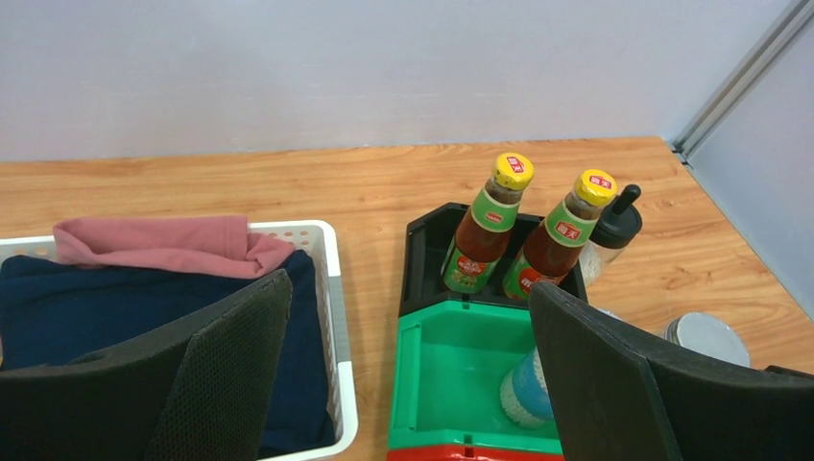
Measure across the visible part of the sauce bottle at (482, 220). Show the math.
Physical size ≈ 4.4 cm
Endpoints: (465, 213), (510, 233)
Size in pixels = √((510 - 465)² + (233 - 213)²) = 49 px
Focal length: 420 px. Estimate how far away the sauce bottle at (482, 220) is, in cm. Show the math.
Depth = focal length × physical size / size in pixels = 420 × 4.4 / 49 = 37.7 cm
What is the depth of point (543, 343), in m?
0.135
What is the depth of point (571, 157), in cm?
65.8
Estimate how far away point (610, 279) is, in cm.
52.5
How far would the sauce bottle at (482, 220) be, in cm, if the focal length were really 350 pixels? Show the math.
Depth = focal length × physical size / size in pixels = 350 × 4.4 / 49 = 31.4 cm
